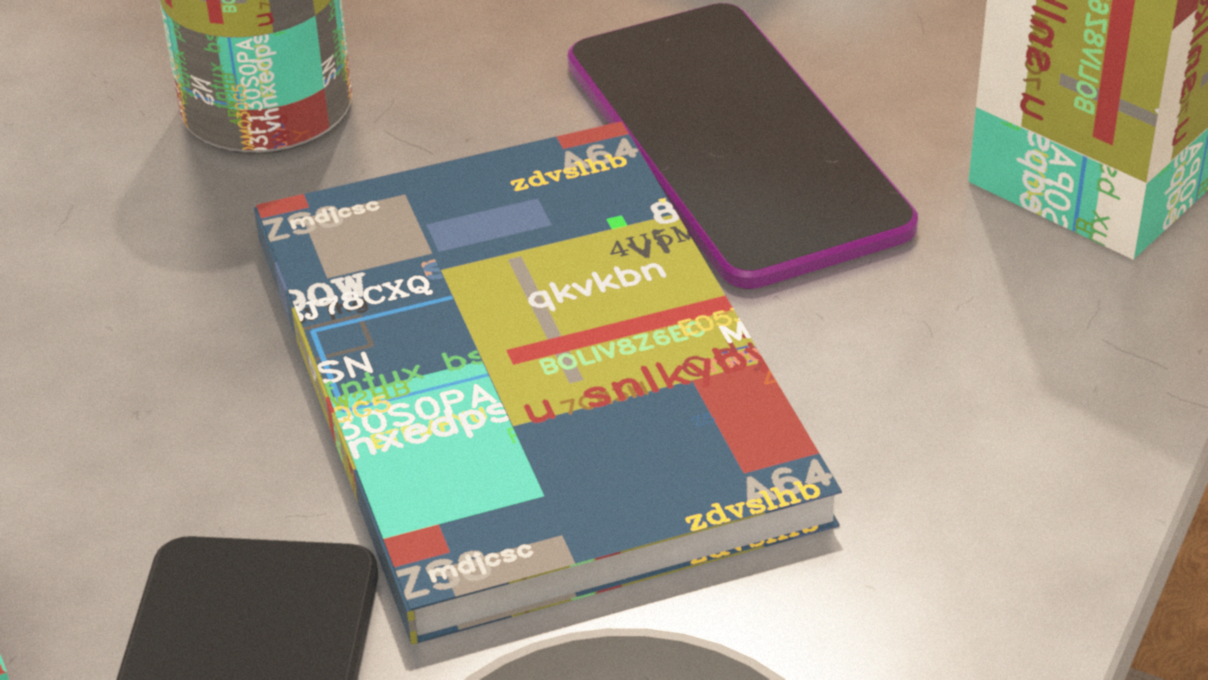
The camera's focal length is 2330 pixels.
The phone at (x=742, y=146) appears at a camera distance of 86 cm.
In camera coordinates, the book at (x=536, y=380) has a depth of 76 cm.
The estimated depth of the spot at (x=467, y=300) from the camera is 79 cm.
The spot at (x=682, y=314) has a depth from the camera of 78 cm.
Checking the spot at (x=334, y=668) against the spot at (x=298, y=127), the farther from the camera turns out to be the spot at (x=298, y=127).
